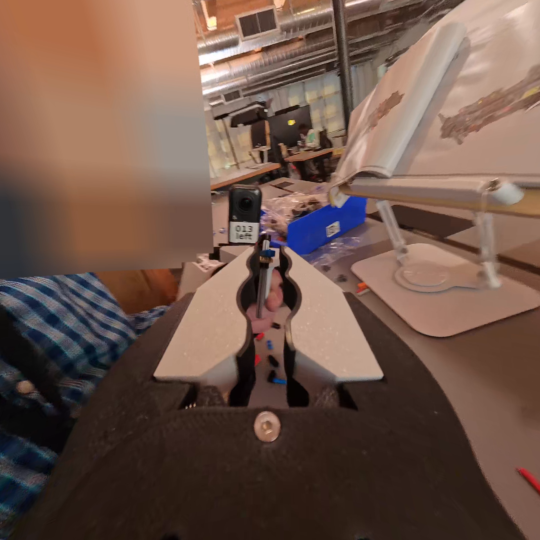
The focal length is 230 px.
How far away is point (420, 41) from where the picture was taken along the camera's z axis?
0.32 metres

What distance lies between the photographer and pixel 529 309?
0.926 ft

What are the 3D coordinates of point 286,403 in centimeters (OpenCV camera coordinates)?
(2.0, 15.8, 26.9)

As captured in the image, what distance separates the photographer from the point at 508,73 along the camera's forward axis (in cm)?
23.1

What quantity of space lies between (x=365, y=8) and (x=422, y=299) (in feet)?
19.48

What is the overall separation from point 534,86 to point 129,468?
38.0 cm

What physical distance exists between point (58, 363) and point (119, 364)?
20.8 centimetres

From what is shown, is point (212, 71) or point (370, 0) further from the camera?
point (212, 71)

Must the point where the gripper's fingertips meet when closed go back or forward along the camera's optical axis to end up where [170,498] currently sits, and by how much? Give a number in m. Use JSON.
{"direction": "back", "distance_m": 0.113}

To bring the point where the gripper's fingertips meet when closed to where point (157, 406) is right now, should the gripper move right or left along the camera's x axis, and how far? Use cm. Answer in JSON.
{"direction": "left", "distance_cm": 2.9}

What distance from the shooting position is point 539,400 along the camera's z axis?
8.16 inches

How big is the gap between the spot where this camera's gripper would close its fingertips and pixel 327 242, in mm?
481

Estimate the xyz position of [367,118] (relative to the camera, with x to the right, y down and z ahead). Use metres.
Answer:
(0.166, -0.259, 0.387)

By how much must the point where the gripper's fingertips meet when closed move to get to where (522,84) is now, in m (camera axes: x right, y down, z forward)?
(0.243, -0.163, 0.065)

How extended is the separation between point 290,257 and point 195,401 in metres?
0.08

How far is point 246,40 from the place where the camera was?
146.21 inches

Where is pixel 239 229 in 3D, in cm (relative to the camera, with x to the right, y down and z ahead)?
(-4.3, -5.7, 31.7)

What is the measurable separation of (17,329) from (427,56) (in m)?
0.53

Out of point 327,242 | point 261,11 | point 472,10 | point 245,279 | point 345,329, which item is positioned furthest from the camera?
point 261,11

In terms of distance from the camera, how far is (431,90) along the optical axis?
291 mm

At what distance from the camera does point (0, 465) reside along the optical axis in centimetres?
14.3

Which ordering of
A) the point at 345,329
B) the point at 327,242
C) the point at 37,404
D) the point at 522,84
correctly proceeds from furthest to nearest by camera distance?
the point at 327,242
the point at 522,84
the point at 37,404
the point at 345,329

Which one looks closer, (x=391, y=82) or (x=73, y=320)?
(x=73, y=320)

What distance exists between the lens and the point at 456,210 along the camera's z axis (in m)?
0.56

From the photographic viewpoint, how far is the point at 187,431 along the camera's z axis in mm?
48

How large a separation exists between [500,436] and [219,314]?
0.899 feet

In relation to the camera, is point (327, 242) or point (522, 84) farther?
point (327, 242)
